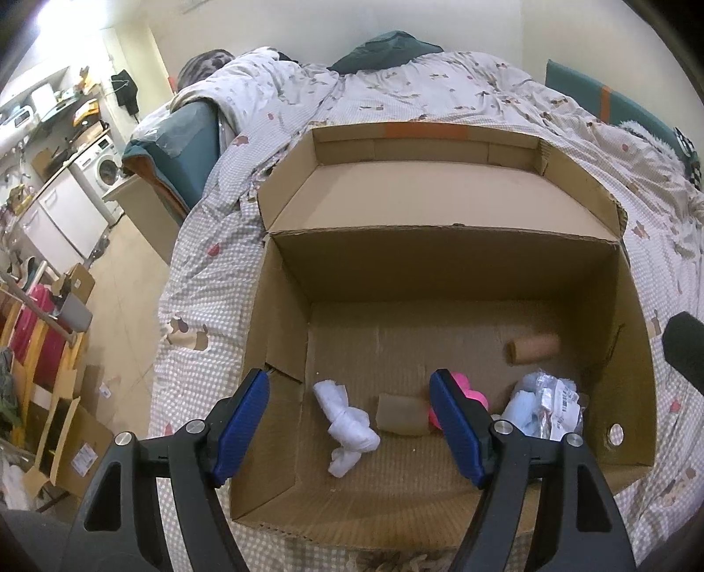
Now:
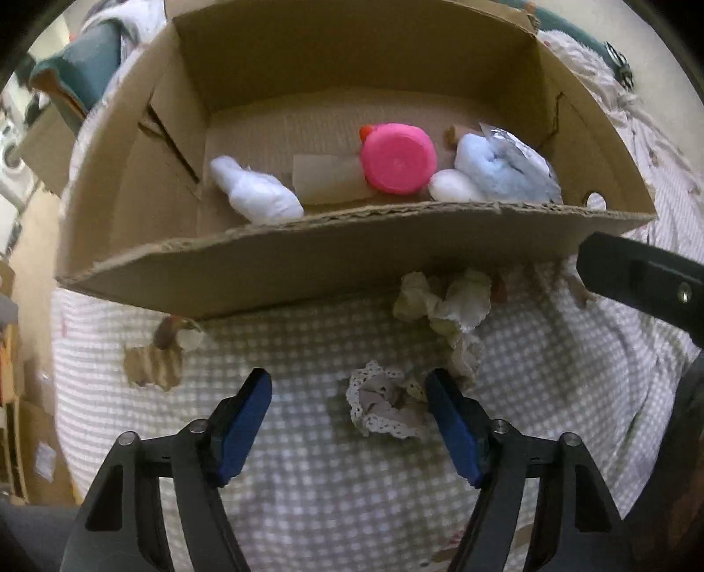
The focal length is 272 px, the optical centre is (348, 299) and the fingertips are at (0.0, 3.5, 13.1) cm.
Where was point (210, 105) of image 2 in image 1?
[311, 296]
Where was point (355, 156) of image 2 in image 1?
[426, 405]
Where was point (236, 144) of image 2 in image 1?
[333, 357]
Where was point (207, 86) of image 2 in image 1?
[309, 287]
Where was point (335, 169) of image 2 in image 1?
[409, 412]
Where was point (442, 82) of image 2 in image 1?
[520, 294]
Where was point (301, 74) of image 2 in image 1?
[395, 291]
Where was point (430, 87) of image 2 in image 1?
[508, 298]
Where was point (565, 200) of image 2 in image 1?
[592, 430]
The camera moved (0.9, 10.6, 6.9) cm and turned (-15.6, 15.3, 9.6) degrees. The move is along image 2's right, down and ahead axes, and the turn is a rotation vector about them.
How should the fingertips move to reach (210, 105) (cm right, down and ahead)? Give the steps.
Match in image 1: (311, 296)
Lens distortion: too large to triangulate
Estimated depth ~ 16.0 cm
Right of the camera ~ -11.4 cm
Down from the camera ~ -16.1 cm
Offset = (right, down, depth) - fingertips = (-11.4, -16.1, 16.0) - (0.0, 3.5, 13.1) = (-11.4, -19.6, 2.9) cm
Is that point where the fingertips would close? no
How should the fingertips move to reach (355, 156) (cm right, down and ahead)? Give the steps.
Match in image 1: (426, 405)
Lens distortion: too large to triangulate
Estimated depth ~ 14.9 cm
Right of the camera ~ 0.4 cm
Down from the camera ~ -8.7 cm
Offset = (right, down, depth) - fingertips = (0.4, -8.7, 14.9) - (0.0, 3.5, 13.1) = (0.4, -12.2, 1.8) cm
Is that point where the fingertips would close? no
